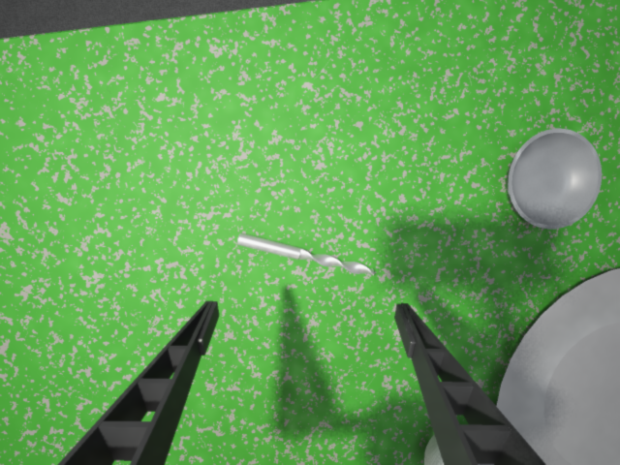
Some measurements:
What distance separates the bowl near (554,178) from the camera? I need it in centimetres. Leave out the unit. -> 26.6
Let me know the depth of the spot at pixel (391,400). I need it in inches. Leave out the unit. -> 11.0
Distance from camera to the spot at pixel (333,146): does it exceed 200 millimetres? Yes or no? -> Yes.
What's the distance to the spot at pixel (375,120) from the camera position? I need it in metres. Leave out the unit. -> 0.253
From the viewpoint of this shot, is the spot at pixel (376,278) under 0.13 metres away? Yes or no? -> No.
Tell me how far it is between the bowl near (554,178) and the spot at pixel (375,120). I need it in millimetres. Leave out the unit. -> 158
